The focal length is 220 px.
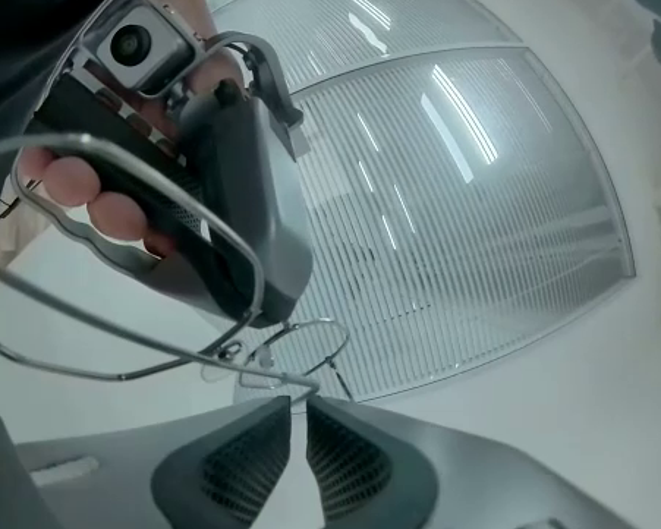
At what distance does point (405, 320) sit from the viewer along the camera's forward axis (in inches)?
24.87

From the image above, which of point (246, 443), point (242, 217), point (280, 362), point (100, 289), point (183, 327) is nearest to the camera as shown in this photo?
point (246, 443)

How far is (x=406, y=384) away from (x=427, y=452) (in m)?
0.665

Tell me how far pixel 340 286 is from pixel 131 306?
53.8 cm

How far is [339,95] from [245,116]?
78.8cm

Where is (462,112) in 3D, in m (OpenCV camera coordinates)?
(0.465, -0.527, 0.651)

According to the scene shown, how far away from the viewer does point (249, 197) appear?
0.277 feet

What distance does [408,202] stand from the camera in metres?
0.646

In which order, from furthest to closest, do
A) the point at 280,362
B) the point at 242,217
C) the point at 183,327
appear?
1. the point at 280,362
2. the point at 183,327
3. the point at 242,217

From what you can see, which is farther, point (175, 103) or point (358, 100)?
point (358, 100)

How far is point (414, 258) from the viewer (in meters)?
0.638

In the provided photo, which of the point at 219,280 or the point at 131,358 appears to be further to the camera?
the point at 131,358

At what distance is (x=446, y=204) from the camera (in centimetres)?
63.7

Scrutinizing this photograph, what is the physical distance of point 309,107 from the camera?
2.294 ft

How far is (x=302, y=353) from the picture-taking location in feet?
2.133

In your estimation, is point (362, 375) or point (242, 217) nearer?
point (242, 217)

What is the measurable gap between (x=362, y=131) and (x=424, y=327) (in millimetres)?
637

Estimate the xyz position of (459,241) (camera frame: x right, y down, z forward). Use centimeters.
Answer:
(38.4, -7.3, 62.8)

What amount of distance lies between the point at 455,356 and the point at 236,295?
723 millimetres

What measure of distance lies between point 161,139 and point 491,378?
811 mm

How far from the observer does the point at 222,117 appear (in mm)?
102

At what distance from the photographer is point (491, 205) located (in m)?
0.623

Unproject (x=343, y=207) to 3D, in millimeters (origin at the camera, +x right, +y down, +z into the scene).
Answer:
(41, -171, 662)
